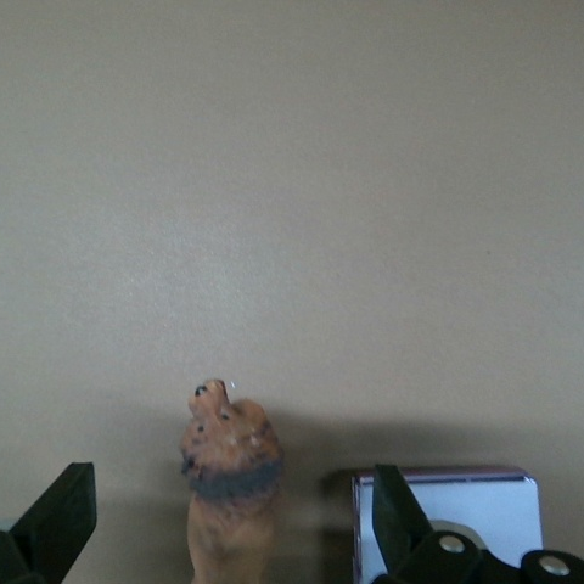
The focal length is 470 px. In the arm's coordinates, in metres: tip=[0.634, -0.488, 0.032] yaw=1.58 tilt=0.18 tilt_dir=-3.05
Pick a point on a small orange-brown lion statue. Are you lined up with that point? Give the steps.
Small orange-brown lion statue: pixel (229, 487)
Spot straight below the gripper: (235, 475)
Error right in the picture ≈ 0.000 m
Error up in the picture ≈ 0.004 m
Picture right, in the arm's axes = (cos(yaw), sin(yaw)) = (cos(1.58), sin(1.58)) = (-0.009, 1.000)
Picture up, in the arm's axes = (-sin(yaw), cos(yaw)) = (-1.000, -0.009)
Move = error right · picture right + error up · picture up = 0.000 · (-0.009, 1.000) + 0.004 · (-1.000, -0.009) = (-0.004, 0.000) m
New position = tip + move = (0.634, -0.488) + (-0.004, 0.000) = (0.630, -0.488) m
Length of the move = √((-0.004)² + 0.000²) = 0.004 m
Lined up (within 0.02 m)? 0.004 < 0.02, so yes
